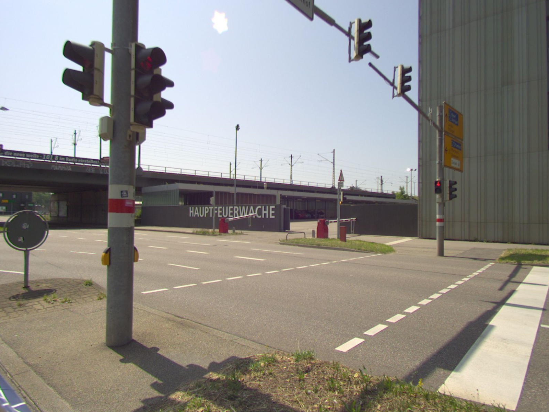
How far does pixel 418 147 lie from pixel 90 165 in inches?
1441

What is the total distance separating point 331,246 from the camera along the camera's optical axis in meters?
17.3

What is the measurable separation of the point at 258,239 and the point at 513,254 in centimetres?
1463

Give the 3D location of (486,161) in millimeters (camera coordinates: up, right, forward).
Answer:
(2459, 12063, 19993)

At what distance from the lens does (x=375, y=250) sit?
52.3 ft

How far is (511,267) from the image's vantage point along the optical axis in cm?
1138

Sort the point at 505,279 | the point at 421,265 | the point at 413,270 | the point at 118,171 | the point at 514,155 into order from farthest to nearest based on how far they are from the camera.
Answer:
the point at 118,171 → the point at 514,155 → the point at 421,265 → the point at 413,270 → the point at 505,279

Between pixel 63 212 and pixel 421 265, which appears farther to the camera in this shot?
pixel 63 212

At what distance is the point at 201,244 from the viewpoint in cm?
1989

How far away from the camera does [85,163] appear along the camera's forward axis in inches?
1587

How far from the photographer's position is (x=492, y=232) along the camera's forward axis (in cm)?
1971

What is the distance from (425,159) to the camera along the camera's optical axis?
2204 cm

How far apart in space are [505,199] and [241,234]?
17.3 m

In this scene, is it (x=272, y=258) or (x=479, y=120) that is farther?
(x=479, y=120)

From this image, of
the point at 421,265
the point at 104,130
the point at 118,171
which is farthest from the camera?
the point at 118,171

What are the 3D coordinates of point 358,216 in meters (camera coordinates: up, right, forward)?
(-0.78, 6.13, 25.34)

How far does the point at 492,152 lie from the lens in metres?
19.8

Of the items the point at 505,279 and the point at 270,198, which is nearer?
the point at 505,279

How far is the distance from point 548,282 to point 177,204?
35.3m

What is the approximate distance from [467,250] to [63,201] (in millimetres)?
61526

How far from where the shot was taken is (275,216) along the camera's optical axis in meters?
29.6

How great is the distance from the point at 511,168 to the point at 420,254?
8457mm

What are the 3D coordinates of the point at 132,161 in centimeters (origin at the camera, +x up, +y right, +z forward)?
(46, -153, 362)
